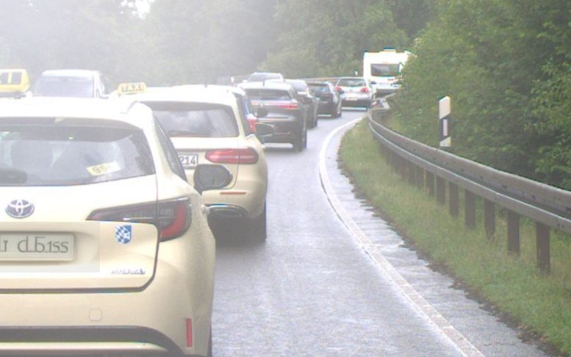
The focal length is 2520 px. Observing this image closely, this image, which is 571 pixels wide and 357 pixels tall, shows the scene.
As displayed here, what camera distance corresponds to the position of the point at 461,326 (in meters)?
15.9

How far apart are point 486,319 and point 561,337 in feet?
4.68

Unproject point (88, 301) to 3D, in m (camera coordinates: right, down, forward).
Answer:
(-0.86, 0.54, 11.03)

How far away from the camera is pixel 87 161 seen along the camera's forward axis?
42.8ft

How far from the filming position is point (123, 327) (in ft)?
36.3

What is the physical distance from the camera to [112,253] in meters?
11.1

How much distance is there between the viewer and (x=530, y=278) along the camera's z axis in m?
17.9

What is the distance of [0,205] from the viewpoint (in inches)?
437

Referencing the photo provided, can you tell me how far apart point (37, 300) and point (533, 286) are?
22.9 feet

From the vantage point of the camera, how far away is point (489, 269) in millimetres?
18985

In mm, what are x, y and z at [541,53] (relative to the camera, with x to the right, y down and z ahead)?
(2971, -1439, 29376)

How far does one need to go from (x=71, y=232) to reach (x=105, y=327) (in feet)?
1.44

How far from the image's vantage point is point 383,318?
16428 mm

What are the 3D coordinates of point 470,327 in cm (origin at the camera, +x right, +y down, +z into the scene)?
(115, 92, 1580)

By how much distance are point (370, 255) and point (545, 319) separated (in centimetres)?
657

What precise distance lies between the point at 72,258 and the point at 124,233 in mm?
260

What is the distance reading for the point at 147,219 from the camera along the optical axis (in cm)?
1120

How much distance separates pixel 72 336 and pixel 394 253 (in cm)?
1164
